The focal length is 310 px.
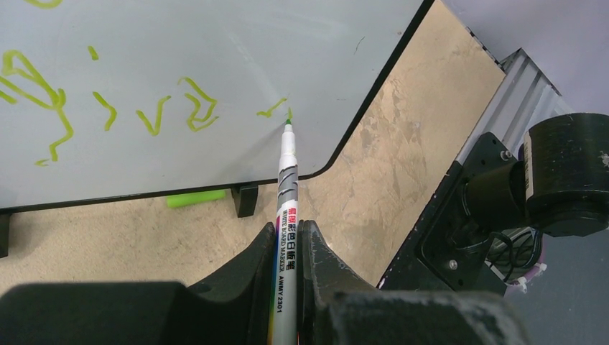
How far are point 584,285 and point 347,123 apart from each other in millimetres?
396

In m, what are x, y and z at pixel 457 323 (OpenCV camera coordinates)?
(0.015, 0.015, 0.032)

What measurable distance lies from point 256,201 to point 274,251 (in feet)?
0.465

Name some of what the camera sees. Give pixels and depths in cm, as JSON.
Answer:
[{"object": "small standing black-framed whiteboard", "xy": [215, 43], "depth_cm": 12.5}, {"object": "white green-tipped marker", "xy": [288, 172], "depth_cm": 15.3}]

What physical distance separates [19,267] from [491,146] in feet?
1.480

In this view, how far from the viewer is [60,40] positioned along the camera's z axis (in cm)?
10.7

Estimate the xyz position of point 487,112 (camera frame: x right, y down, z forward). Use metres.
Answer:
(0.235, -0.083, 0.405)

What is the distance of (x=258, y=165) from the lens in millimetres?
215

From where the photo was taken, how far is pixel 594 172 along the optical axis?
0.216m

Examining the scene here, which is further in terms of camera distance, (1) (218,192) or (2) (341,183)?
(2) (341,183)

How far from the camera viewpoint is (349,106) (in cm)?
19.2

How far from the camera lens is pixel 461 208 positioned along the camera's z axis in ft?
1.074

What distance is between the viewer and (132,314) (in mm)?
32

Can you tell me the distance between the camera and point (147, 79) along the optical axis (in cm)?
12.9

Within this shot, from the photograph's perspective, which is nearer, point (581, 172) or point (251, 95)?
point (251, 95)

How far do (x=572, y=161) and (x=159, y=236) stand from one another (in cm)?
30.7

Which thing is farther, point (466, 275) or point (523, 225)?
point (466, 275)

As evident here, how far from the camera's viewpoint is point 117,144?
156 millimetres
